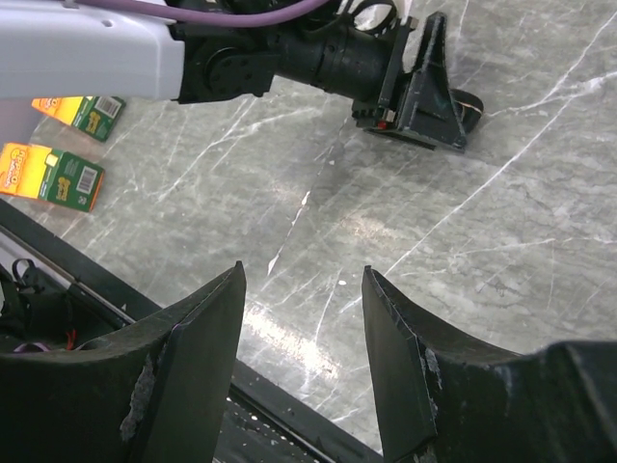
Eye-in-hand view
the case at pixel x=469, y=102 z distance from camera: 396mm
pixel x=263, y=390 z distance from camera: 425mm
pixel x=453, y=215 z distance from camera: 399mm
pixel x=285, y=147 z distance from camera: 477mm
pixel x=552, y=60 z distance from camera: 402mm
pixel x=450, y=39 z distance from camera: 442mm
